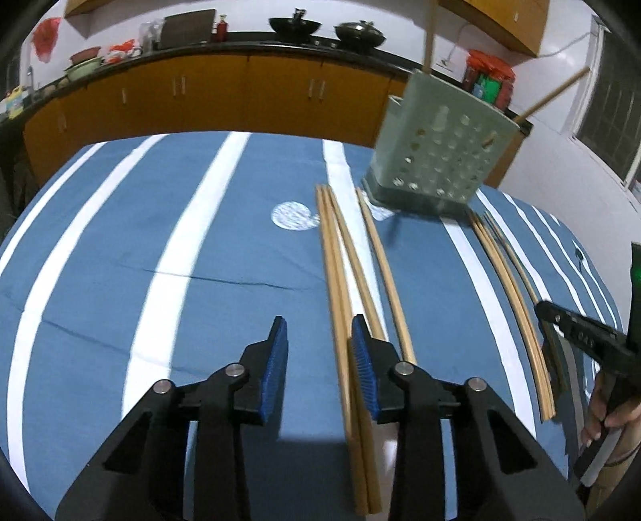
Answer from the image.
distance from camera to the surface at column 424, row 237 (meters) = 0.23
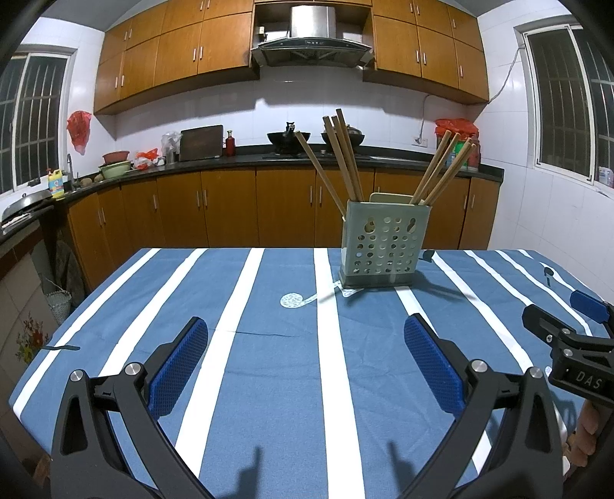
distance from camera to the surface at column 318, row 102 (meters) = 1.73
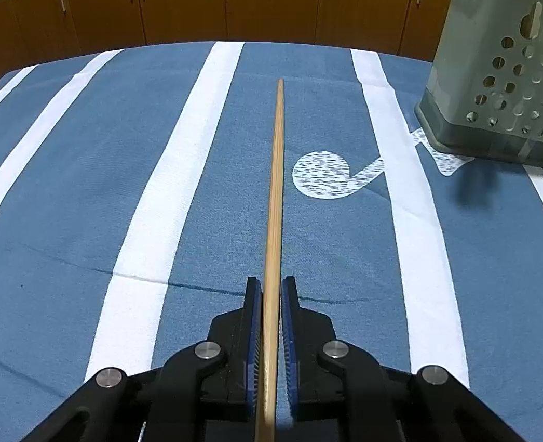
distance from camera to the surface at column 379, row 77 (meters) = 0.25
